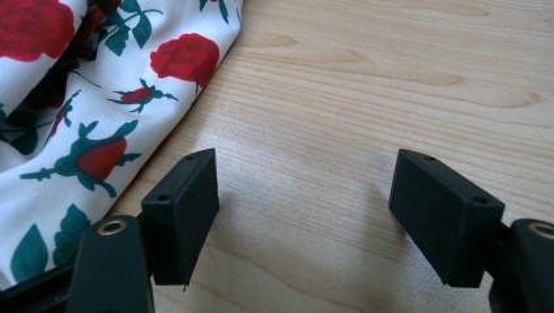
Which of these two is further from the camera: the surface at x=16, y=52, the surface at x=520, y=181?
the surface at x=520, y=181
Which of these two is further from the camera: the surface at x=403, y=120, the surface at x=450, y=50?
the surface at x=450, y=50
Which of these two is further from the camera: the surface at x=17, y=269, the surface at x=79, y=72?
the surface at x=79, y=72
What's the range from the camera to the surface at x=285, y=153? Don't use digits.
twelve centimetres
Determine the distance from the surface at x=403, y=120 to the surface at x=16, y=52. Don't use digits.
fourteen centimetres
